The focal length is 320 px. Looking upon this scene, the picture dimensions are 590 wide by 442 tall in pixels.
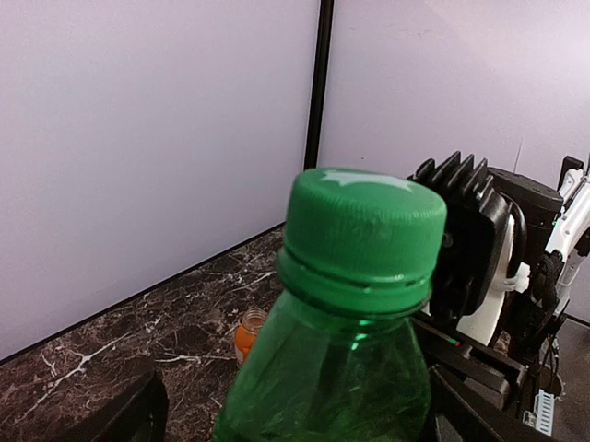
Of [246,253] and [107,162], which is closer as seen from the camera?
[107,162]

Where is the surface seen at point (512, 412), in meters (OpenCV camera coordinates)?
(0.395, 0.334, 0.387)

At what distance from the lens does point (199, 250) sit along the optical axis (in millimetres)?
770

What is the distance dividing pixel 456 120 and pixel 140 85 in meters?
0.738

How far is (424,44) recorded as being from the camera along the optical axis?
2.263ft

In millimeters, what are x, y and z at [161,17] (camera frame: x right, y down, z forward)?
(-236, -384, 476)

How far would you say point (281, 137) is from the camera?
0.885 meters

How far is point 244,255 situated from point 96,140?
0.458m

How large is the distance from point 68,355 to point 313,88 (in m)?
0.941

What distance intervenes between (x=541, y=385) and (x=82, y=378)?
854mm

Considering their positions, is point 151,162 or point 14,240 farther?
point 151,162

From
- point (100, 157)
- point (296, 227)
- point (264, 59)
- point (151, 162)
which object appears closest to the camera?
point (296, 227)

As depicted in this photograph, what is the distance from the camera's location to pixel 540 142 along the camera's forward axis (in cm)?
58.2

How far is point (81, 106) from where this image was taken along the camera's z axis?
0.429 m

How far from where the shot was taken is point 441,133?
749mm

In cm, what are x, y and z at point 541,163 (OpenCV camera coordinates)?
(62.7, -14.5, 59.5)

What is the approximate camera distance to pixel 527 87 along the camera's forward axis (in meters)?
0.560

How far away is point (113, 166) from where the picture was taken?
1.703 ft

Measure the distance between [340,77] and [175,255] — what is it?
0.688 m

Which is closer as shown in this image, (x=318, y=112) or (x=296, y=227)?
(x=296, y=227)

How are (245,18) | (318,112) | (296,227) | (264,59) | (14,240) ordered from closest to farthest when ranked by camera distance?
(296,227) < (14,240) < (245,18) < (264,59) < (318,112)

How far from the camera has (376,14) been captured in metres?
0.737

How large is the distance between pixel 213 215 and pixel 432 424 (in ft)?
2.409
